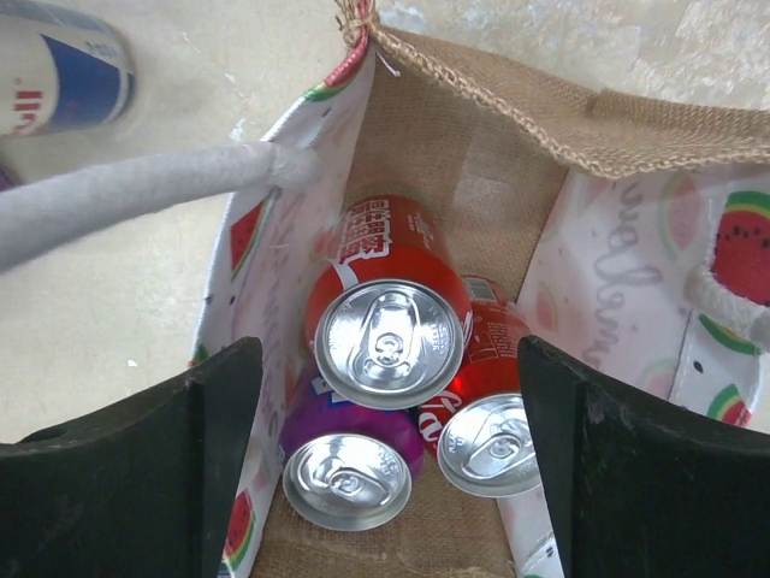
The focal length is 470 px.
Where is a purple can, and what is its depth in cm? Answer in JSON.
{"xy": [350, 479], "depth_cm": 19.6}
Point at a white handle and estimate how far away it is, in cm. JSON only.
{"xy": [134, 192], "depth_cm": 7.7}
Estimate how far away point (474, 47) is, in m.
0.235
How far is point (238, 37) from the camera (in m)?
0.232
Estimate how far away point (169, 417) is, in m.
0.088
